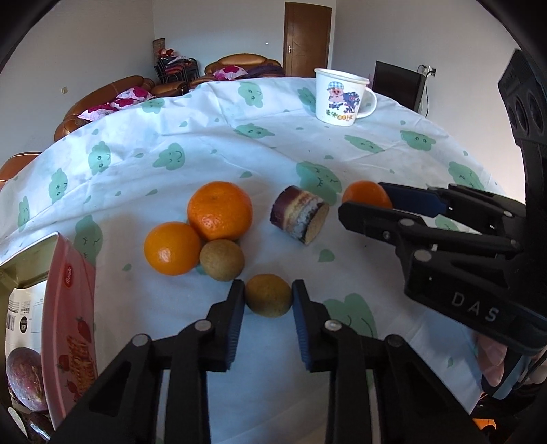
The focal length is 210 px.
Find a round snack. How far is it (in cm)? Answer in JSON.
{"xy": [268, 295], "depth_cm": 10.5}
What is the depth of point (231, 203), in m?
0.136
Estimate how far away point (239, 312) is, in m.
0.098
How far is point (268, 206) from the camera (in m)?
0.177
